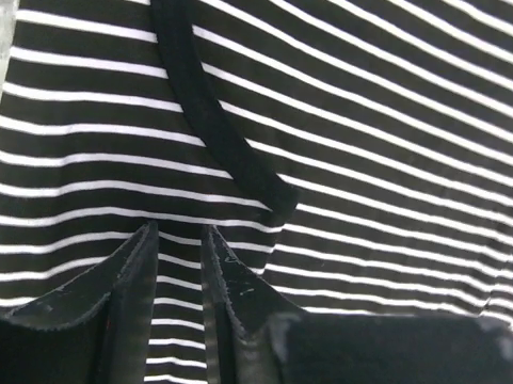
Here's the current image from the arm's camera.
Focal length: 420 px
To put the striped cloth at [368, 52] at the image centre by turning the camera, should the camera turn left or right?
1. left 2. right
2.
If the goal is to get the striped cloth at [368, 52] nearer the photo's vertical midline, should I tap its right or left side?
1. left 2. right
2.
